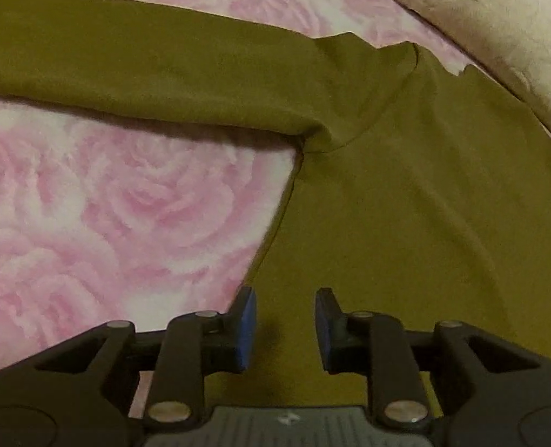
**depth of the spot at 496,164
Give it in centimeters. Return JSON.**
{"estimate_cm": 33.1}

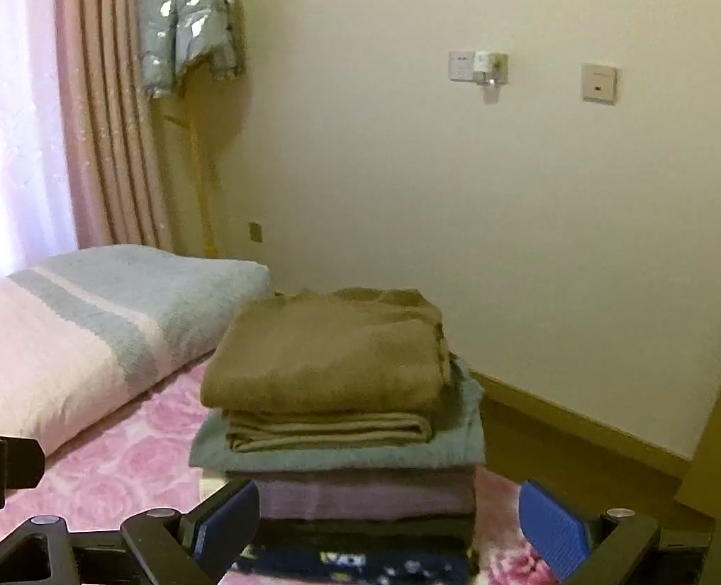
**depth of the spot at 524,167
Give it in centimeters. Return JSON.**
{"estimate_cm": 140.1}

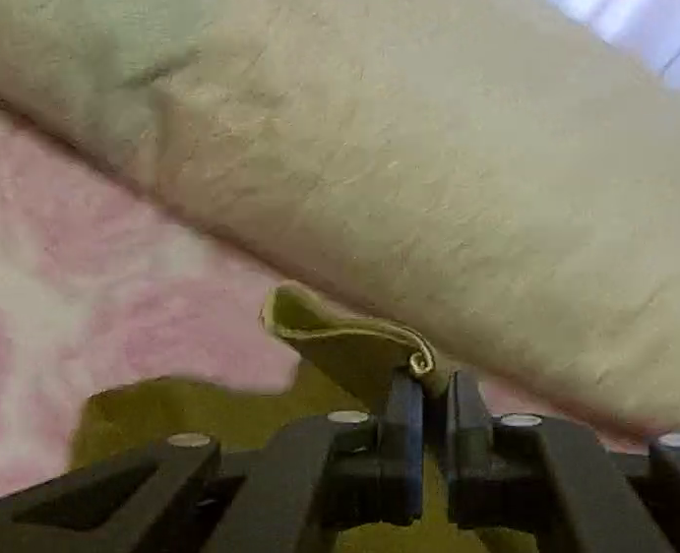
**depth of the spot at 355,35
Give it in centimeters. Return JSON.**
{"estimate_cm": 48.0}

